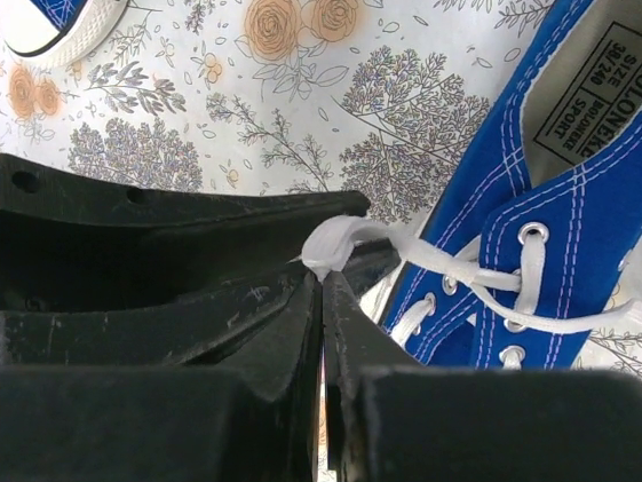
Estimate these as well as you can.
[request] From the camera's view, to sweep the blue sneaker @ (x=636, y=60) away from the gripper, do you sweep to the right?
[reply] yes
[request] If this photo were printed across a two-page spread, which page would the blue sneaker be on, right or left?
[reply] right
